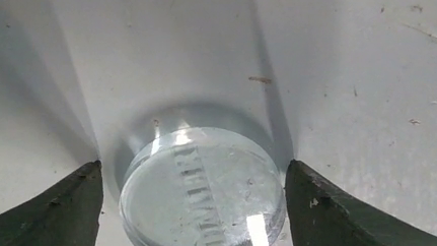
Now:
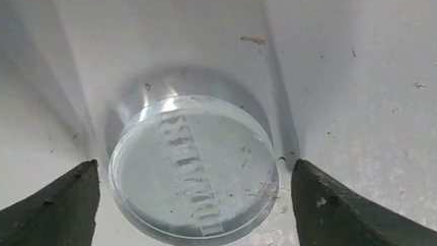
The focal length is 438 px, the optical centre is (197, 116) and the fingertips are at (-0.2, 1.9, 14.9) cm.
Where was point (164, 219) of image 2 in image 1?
[170, 245]
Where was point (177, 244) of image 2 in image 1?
out of view
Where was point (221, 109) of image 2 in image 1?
[232, 141]
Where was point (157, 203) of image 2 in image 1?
[164, 230]
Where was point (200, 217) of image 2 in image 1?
[206, 243]
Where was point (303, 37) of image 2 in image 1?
[308, 76]
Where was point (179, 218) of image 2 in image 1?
[186, 244]
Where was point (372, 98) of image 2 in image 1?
[371, 133]
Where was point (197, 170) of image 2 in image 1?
[206, 199]
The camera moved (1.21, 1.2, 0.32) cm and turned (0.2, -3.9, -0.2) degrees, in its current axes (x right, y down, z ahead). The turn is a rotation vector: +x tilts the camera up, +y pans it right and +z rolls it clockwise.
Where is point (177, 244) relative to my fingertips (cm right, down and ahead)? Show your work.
Match in image 1: out of view, so can't triangulate
Depth: about 16.2 cm
Right of the camera = (x - centre x) * depth / focal length = (177 - 197) * 16.2 / 438 = -0.7 cm
Down from the camera = (y - centre y) * depth / focal length = (244 - 116) * 16.2 / 438 = 4.7 cm
Offset = (right, down, depth) - fingertips = (-0.7, 4.7, 16.2) - (-0.2, 1.9, 14.9) = (-0.5, 2.8, 1.3) cm
Between the fingers? no
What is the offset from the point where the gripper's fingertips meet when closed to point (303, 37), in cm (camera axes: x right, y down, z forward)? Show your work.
Match in image 1: (308, 76)
Lens distortion: small
With the camera's turn undone = (308, 76) rotated by (-0.2, 3.9, 0.2) degrees = (340, 77)
Shift in y = 77 - 37 = 40 px
Pixels from centre = 77 - 116 = -39 px
Depth = (focal length * move down - pixels from centre * move ahead) / shift = (438 * 1.2 - (-39) * 0.32) / 40 = (525.6 - (-12.48)) / 40 = 538.08 / 40 = 13.5 cm
Right of the camera = (x - centre x) * depth / focal length = (303 - 197) * 13.5 / 438 = 3.3 cm
Down from the camera = (y - centre y) * depth / focal length = (37 - 116) * 13.5 / 438 = -2.4 cm
Offset = (right, down, depth) - fingertips = (3.3, -2.4, 13.5) - (-0.2, 1.9, 14.9) = (3.5, -4.3, -1.4) cm
Between the fingers? no
